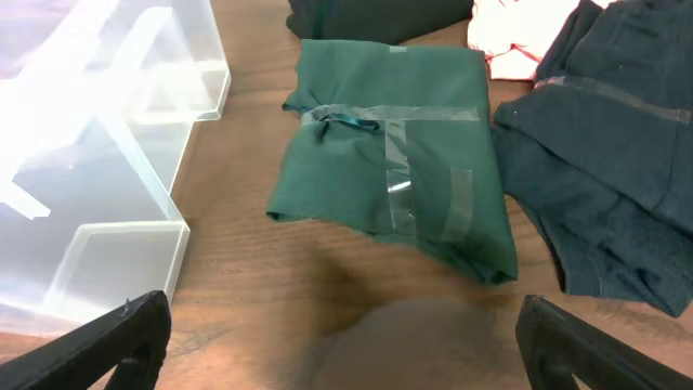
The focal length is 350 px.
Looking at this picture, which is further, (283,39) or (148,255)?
(283,39)

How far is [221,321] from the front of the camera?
197 mm

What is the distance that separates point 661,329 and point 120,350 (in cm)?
23.4

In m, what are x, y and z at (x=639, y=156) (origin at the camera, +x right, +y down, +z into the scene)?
(0.169, -0.021, 0.198)

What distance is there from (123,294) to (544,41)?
344 millimetres

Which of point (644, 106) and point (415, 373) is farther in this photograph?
point (644, 106)

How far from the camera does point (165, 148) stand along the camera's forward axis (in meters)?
0.263

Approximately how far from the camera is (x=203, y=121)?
291 mm

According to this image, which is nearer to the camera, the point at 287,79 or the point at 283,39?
the point at 287,79

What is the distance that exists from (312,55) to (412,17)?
0.126m

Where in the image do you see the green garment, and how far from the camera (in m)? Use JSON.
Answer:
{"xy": [395, 178], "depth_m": 0.189}

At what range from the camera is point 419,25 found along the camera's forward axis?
0.323 metres

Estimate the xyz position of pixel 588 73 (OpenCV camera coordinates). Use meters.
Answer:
(0.165, -0.081, 0.234)

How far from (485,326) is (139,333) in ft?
0.537

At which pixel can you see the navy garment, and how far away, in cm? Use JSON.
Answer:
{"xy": [606, 172], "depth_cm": 19.7}

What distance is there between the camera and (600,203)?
194 mm

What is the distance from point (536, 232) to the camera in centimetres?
21.0

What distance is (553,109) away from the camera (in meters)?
0.223

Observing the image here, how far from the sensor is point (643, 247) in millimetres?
181
